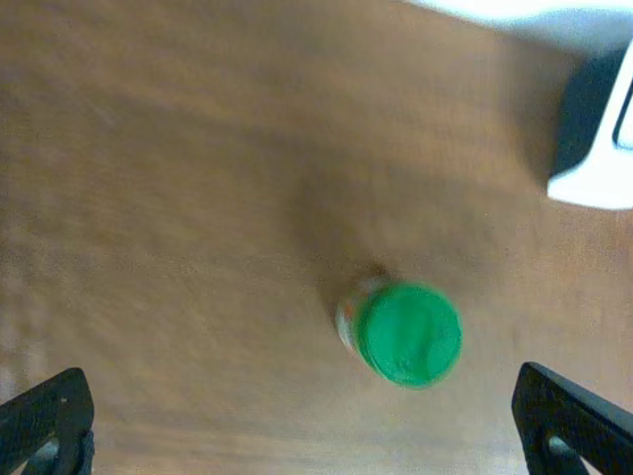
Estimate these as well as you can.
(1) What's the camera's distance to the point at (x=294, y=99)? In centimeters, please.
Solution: 35.3 cm.
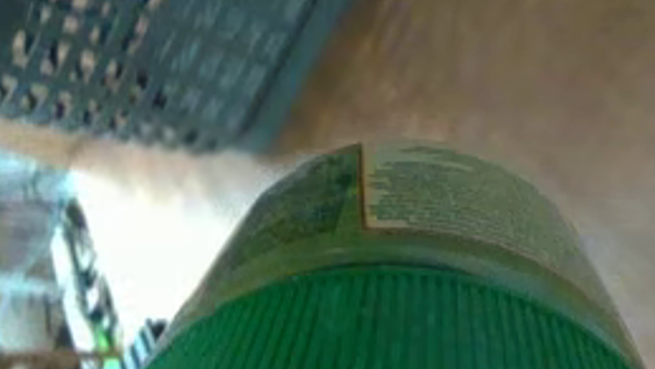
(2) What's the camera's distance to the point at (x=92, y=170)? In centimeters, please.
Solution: 99.0 cm.
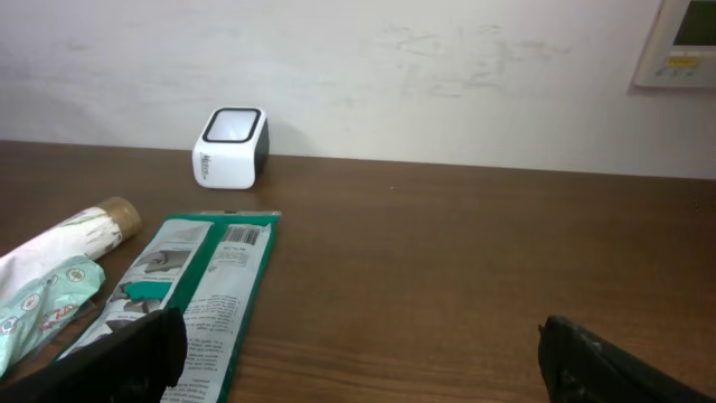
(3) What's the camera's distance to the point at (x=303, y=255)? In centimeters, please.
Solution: 39.7 cm.
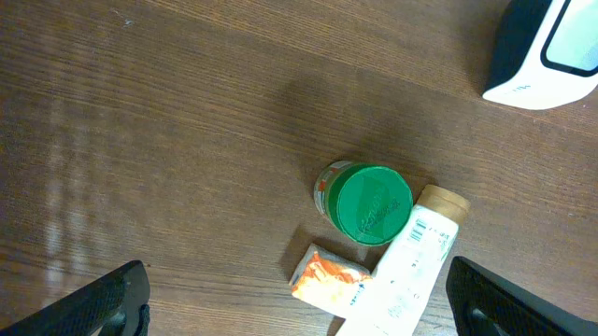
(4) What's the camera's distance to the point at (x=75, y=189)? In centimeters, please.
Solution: 28.0 cm.
